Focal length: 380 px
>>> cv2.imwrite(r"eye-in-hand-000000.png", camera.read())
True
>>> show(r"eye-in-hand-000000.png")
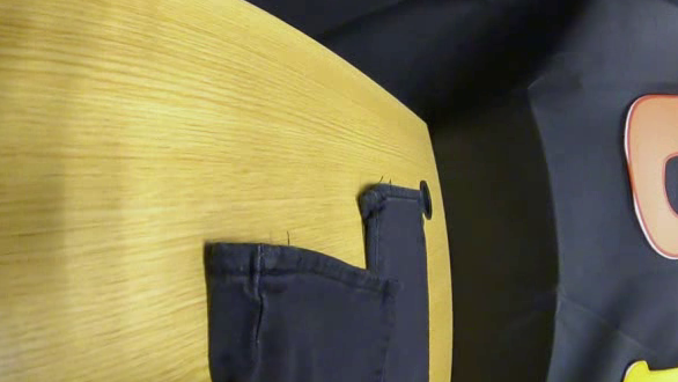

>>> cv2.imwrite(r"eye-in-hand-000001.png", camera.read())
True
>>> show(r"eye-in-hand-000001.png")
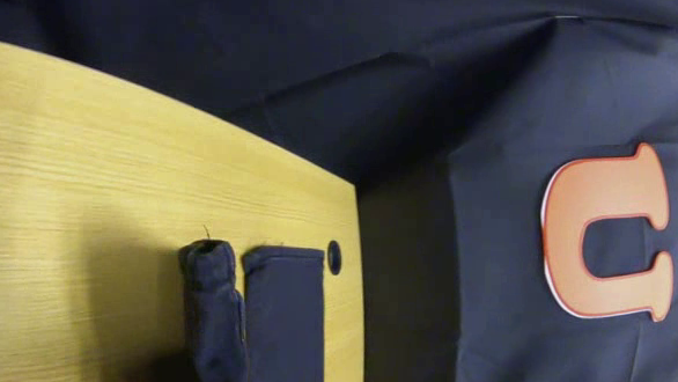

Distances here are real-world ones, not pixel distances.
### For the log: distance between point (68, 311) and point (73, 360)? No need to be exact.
34 mm

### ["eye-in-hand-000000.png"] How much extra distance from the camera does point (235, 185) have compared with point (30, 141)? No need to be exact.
80 mm

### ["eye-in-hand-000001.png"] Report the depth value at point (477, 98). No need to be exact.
552 mm

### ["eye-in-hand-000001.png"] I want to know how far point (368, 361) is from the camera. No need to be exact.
613 mm

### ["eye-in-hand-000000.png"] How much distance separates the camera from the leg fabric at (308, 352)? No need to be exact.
177 mm

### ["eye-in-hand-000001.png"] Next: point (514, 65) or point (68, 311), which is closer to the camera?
point (68, 311)

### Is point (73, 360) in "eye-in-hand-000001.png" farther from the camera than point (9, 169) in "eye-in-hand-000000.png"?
yes

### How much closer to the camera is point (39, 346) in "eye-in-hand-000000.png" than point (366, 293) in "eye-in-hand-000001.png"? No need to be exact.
575 mm

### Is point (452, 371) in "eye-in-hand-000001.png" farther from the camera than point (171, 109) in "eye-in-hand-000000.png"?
yes

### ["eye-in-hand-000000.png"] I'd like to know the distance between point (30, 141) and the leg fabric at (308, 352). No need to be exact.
171 mm

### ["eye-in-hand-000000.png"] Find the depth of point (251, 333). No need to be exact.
144 mm

